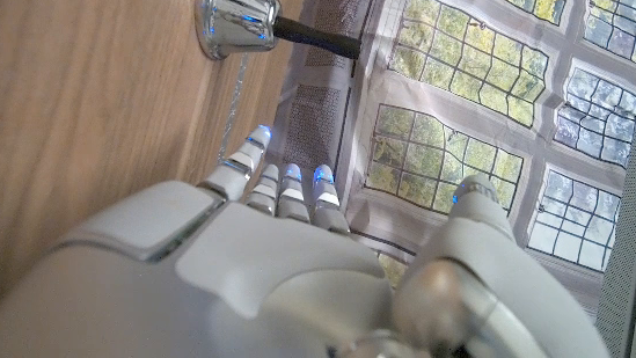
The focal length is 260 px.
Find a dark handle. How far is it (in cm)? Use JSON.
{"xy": [289, 29], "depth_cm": 21.3}
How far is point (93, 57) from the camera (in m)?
0.119
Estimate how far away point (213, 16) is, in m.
0.196
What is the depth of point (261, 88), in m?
0.402
